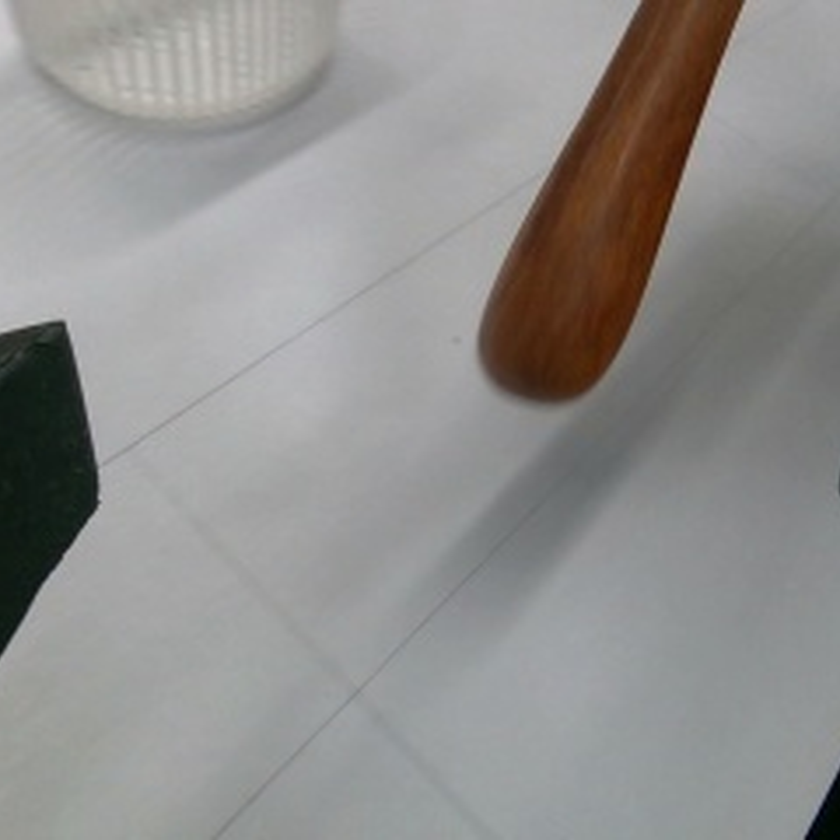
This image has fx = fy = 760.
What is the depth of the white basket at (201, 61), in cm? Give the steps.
Real size: about 10.3 cm
Edges: (40, 63), (323, 63)
Apparent size = 323 - 40 = 283 px
Distance = focal length * real size / apparent size = 760 * 10.3 / 283 = 27.7 cm
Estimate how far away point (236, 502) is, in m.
0.214
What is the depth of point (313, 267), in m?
0.262
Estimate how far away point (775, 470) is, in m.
0.259
